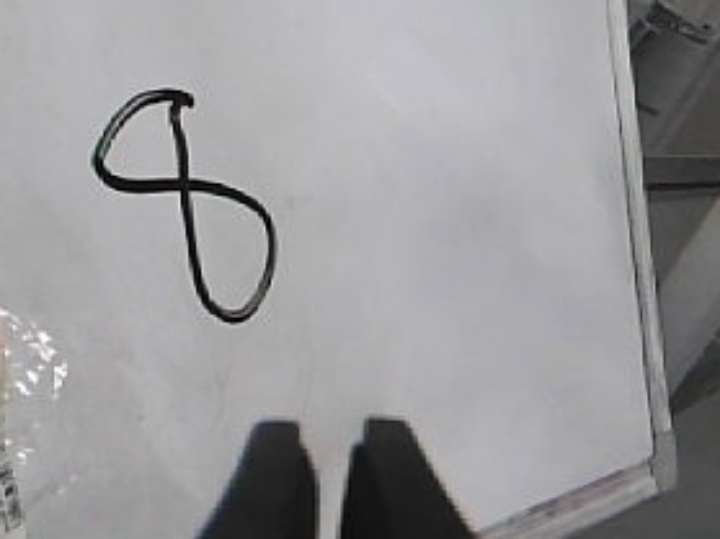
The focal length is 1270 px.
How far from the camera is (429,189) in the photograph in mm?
511

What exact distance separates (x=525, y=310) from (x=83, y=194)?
272 millimetres

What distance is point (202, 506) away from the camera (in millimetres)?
389

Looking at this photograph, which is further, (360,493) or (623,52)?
(623,52)

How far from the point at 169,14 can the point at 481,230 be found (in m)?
0.204

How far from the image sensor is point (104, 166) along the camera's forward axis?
360 millimetres

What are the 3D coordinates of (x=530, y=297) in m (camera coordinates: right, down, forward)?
(0.077, 0.013, 0.581)

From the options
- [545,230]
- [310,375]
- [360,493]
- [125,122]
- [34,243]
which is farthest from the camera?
[545,230]

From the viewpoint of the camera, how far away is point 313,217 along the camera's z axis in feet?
1.456

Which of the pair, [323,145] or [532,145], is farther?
[532,145]

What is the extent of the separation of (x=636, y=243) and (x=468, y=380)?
199mm

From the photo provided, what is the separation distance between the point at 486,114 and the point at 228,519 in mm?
473

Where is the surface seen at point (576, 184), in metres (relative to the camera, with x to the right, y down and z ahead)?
(0.108, -0.042, 0.632)

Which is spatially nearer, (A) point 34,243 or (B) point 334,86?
(A) point 34,243

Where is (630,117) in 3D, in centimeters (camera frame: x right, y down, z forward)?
(14.8, -8.3, 69.4)

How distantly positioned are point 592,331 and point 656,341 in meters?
0.079

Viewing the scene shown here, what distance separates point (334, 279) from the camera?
1.484 ft

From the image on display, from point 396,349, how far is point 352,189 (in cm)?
6.5

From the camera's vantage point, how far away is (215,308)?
1.304ft

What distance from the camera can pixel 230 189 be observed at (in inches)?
16.00

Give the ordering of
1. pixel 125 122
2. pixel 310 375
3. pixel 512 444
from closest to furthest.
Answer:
pixel 125 122, pixel 310 375, pixel 512 444

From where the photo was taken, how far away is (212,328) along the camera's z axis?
396 mm

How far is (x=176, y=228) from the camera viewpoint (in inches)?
15.12
